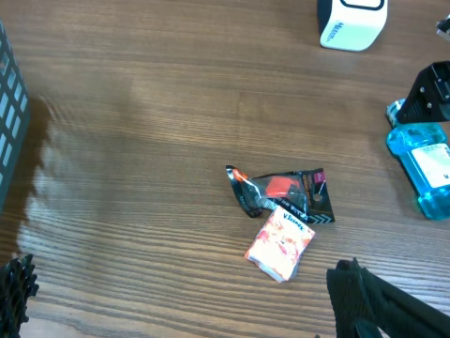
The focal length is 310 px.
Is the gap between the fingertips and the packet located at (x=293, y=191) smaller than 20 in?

yes

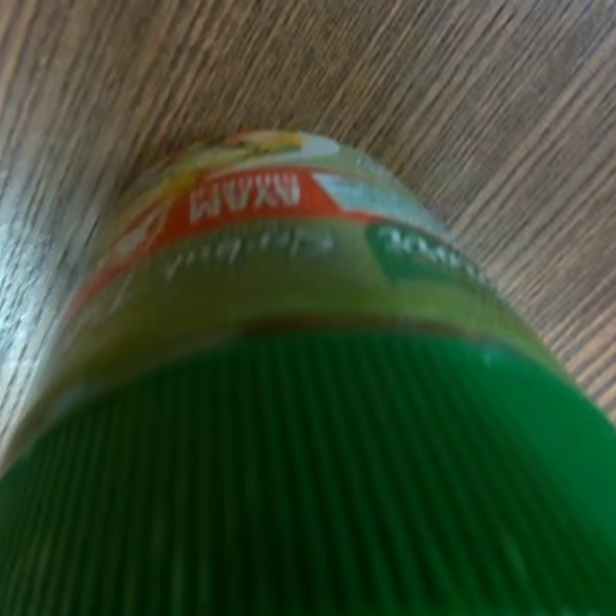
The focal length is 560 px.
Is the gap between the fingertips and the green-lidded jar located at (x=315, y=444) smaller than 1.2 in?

no

